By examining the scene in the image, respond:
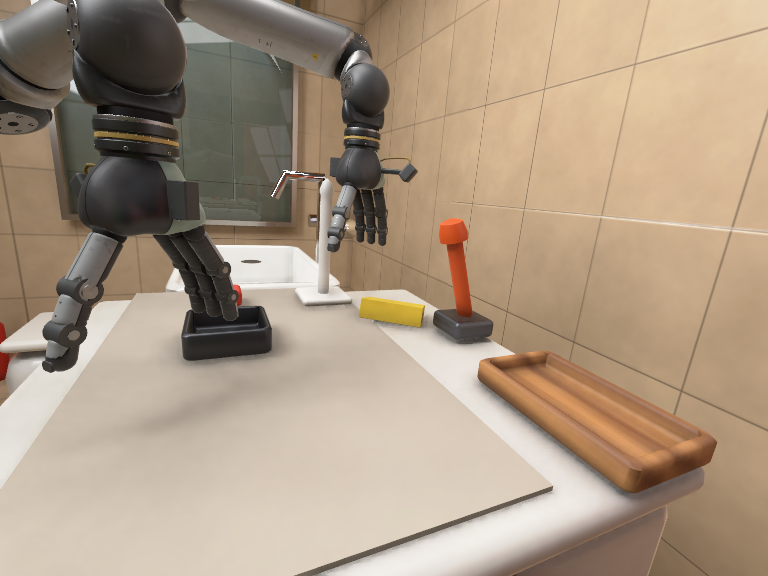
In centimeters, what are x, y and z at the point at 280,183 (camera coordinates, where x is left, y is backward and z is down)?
(36.6, -130.3, -36.9)

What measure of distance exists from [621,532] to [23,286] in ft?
9.405

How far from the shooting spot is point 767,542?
2.284ft

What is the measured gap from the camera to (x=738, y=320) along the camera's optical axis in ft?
2.375

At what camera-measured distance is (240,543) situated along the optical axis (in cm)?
22.8

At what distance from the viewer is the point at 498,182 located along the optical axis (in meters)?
1.326

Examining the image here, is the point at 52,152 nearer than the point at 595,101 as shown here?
No

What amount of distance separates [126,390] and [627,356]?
1034 millimetres

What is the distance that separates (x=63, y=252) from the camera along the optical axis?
211.9 centimetres

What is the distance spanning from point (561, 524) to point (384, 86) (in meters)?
0.576

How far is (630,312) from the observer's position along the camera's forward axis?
0.914m

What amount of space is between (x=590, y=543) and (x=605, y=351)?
30.94 inches

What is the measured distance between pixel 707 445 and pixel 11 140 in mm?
2873

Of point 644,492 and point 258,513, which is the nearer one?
point 258,513

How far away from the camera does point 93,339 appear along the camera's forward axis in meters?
0.497

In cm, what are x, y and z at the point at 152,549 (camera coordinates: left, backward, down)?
(13.8, -22.0, 15.6)

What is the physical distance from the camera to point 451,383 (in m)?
0.454

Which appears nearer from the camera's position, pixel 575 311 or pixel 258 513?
pixel 258 513

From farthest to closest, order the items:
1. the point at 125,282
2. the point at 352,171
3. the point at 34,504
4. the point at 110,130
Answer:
1. the point at 125,282
2. the point at 352,171
3. the point at 110,130
4. the point at 34,504

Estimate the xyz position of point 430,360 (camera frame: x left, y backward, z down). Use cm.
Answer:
(-6.5, -51.3, 10.1)

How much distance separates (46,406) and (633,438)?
560mm

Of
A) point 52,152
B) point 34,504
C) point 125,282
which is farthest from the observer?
point 125,282

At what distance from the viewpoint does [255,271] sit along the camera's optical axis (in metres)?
1.683
